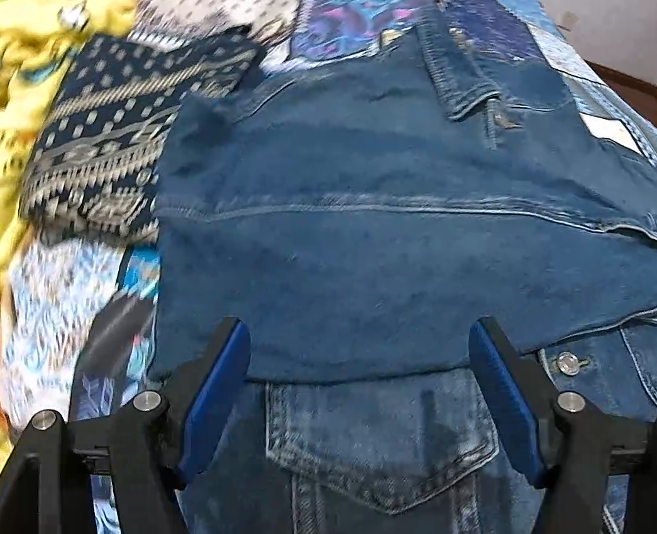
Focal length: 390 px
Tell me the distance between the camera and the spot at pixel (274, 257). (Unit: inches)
8.2 in

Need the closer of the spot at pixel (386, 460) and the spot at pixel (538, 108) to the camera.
The spot at pixel (386, 460)

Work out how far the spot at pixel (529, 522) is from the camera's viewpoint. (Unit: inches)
5.0 in

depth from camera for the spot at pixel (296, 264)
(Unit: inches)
8.1 in

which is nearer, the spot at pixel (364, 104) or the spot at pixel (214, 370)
The spot at pixel (214, 370)

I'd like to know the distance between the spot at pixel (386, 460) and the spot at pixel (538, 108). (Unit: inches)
12.3 in

